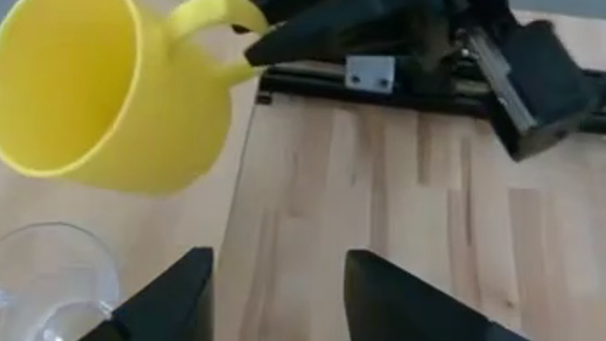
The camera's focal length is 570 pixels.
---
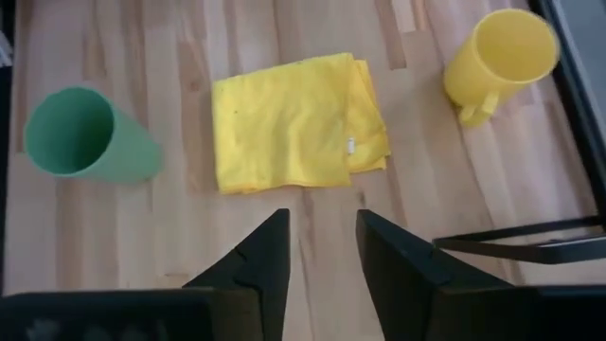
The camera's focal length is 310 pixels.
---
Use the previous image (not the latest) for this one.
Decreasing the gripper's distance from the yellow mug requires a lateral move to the left.
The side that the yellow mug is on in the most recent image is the right.
